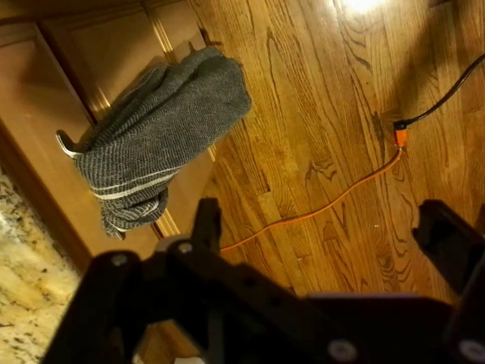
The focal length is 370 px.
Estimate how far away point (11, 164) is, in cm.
28.7
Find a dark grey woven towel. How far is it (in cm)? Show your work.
Location: (187, 101)
Edge pixels: (118, 101), (187, 162)
Size in pixels = √((187 - 118)² + (162 - 101)²) = 92 px
Actual size ≈ 11.6 cm
Distance from the camera = focal length · actual size / size in pixels = 370 · 11.6 / 92 = 46.7 cm
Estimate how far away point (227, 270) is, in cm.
9.6
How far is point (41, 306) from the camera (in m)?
0.286
